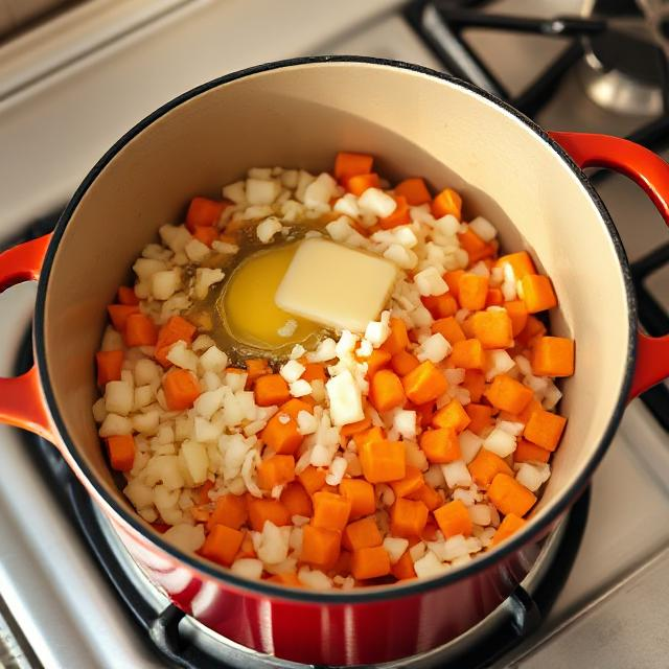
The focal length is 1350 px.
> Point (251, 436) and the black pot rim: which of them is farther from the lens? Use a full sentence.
In terms of distance to the camera, between point (251, 436) and the black pot rim the larger belongs to point (251, 436).
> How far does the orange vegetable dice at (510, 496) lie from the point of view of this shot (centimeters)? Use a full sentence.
The camera depth at the orange vegetable dice at (510, 496) is 55.1 centimeters.
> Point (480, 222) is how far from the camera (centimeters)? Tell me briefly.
Point (480, 222) sits 61.4 centimeters from the camera.
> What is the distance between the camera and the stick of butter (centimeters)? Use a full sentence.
The distance from the camera to the stick of butter is 57.9 centimeters.
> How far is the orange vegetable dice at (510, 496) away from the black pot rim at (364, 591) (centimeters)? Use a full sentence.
The orange vegetable dice at (510, 496) and the black pot rim at (364, 591) sit about 11.4 centimeters from each other.
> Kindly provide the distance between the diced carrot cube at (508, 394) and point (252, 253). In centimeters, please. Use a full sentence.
Measured in 3D, the distance from the diced carrot cube at (508, 394) to point (252, 253) is 13.2 centimeters.
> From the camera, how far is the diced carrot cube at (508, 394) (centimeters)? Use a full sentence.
The z-distance from the camera to the diced carrot cube at (508, 394) is 56.7 centimeters.
